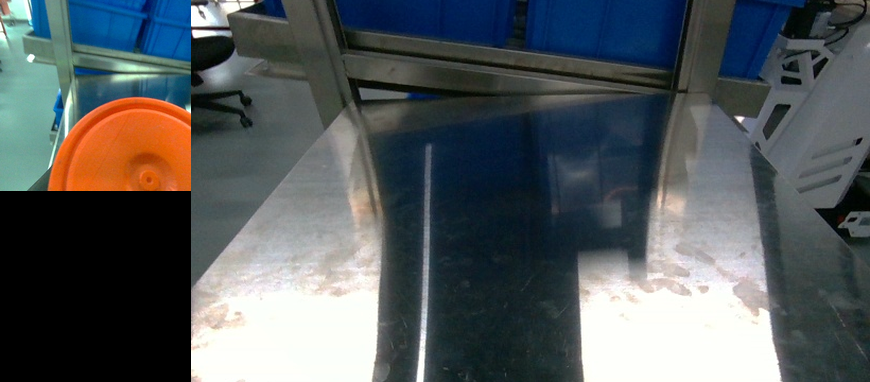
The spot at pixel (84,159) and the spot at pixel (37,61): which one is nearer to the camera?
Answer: spot at pixel (84,159)
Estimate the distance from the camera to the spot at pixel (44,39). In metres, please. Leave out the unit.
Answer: 0.644
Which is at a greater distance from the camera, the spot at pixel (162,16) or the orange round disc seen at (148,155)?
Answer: spot at pixel (162,16)
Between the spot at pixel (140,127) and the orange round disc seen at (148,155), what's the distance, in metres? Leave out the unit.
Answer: 0.015
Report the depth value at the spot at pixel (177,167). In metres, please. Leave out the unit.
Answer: 0.074
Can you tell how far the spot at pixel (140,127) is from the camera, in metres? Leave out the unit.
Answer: 0.081
